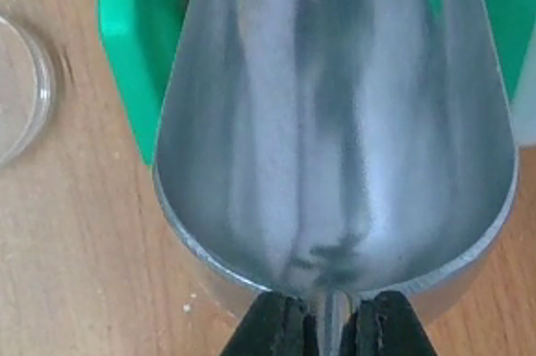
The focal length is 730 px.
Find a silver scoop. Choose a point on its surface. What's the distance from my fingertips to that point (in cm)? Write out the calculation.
Where the fingertips would meet: pixel (333, 332), depth ≈ 9.5 cm
Silver scoop: pixel (338, 160), depth ≈ 10.6 cm
Ahead = object depth − fingertip depth = 10.6 − 9.5 = 1.1 cm
Right of the fingertips ≈ 0.1 cm
Down from the fingertips ≈ -2.1 cm
Distance = √(ahead² + right² + down²) = √(1.1² + 0.1² + (-2.1)²) = 2.4 cm
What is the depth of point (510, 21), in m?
0.208
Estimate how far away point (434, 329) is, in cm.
27.3
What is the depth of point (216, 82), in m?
0.115
